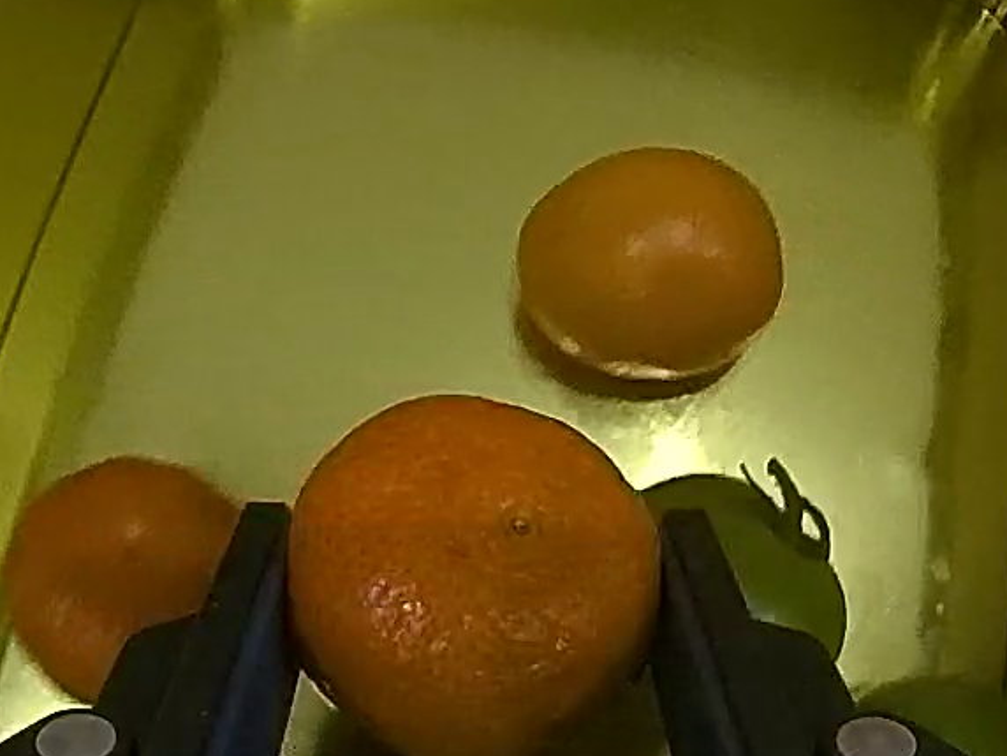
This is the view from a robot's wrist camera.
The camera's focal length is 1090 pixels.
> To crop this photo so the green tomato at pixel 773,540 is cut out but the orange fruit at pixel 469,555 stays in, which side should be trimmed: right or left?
right
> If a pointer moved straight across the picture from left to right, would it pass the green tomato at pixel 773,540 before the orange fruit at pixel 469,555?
no
